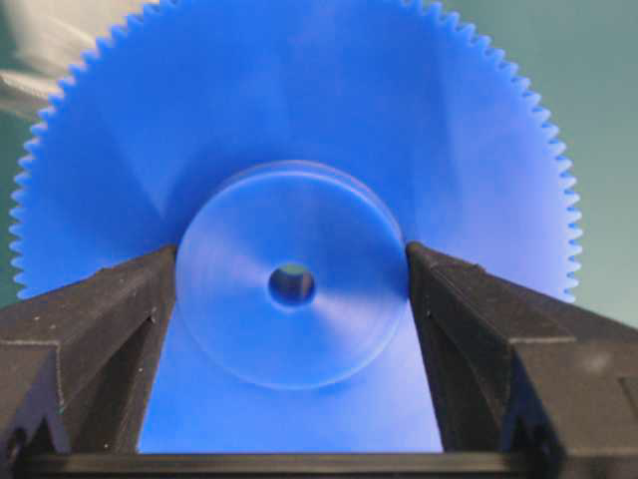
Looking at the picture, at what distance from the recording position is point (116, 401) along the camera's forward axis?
131 millimetres

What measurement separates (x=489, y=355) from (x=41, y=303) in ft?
0.260

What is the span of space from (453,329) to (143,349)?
70 millimetres

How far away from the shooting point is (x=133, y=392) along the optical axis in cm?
13.8

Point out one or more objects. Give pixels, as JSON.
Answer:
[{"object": "large gear", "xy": [300, 150]}]

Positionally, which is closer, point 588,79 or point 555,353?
point 555,353

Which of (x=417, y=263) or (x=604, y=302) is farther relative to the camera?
(x=604, y=302)

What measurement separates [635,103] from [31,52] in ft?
0.852

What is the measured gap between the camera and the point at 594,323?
0.098 metres

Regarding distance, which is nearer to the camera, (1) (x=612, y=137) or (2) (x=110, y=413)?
(2) (x=110, y=413)

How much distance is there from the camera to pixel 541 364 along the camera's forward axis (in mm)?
90

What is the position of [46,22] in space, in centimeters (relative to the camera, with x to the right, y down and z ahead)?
(-11.4, -9.3, 27.6)

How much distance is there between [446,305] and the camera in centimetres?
12.4

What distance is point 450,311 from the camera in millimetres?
122

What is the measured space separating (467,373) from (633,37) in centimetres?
19.4

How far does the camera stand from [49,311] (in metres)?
0.112

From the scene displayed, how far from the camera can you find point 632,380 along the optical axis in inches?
3.46

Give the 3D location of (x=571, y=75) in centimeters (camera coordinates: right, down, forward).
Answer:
(10.9, -6.6, 26.1)
